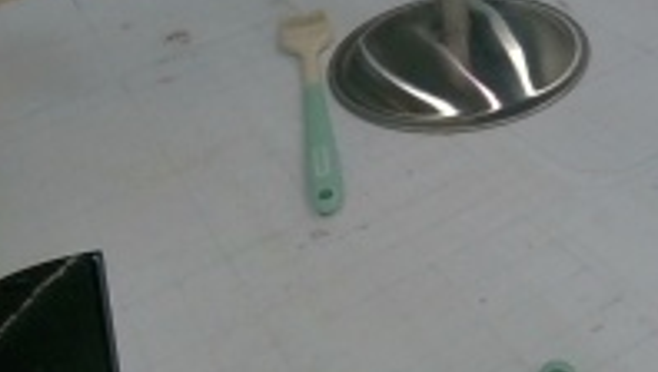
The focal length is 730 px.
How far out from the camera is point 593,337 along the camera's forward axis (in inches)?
9.87

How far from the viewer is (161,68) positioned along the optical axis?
47.6cm

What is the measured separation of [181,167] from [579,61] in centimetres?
21.9

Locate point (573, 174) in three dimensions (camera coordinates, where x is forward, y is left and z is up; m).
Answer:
(0.320, -0.110, 0.005)

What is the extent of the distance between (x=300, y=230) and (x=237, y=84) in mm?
145

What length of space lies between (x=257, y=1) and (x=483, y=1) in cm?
16.6

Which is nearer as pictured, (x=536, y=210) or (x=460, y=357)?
(x=460, y=357)

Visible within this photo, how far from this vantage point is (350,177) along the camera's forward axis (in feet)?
1.150

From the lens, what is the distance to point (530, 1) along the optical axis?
443 millimetres

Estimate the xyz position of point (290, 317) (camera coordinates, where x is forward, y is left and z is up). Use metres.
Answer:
(0.288, 0.015, -0.053)

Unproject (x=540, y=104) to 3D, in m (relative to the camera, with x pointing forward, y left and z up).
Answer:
(0.363, -0.107, 0.041)

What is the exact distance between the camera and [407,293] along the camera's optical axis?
0.285 m

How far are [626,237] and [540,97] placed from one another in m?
0.106

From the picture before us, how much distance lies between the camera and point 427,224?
1.032 feet

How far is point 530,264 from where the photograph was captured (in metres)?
0.284

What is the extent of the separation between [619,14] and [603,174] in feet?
0.491

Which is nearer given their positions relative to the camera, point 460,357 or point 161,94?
point 460,357

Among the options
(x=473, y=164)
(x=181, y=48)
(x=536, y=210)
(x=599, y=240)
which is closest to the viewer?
(x=599, y=240)

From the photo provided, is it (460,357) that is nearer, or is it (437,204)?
(460,357)

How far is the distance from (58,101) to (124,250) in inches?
6.52

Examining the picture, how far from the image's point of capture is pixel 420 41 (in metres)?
0.419

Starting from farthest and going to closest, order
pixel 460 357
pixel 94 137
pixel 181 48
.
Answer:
pixel 181 48 → pixel 94 137 → pixel 460 357

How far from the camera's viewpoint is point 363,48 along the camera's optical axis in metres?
0.431
